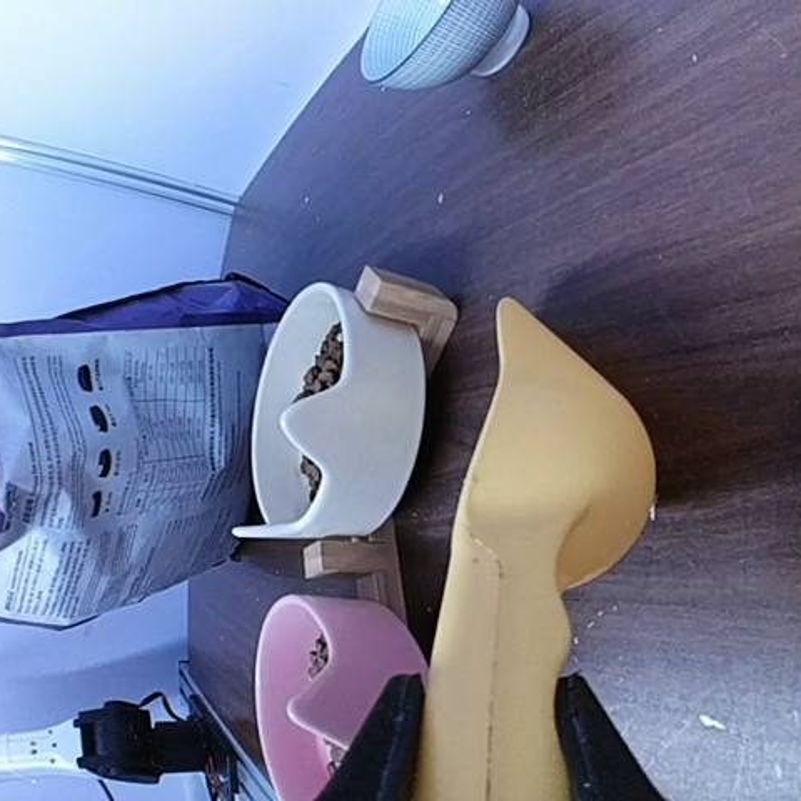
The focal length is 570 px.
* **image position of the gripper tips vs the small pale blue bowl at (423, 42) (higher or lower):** Lower.
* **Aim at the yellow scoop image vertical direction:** Up.
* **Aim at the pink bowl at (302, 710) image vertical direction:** Down.
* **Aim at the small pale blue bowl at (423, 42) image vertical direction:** Up.
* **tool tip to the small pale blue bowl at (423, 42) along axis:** 20.4 centimeters.
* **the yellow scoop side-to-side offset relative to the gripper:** 1.4 centimeters right.
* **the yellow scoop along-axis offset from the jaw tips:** 3.4 centimeters.
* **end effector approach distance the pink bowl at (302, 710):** 4.9 centimeters.
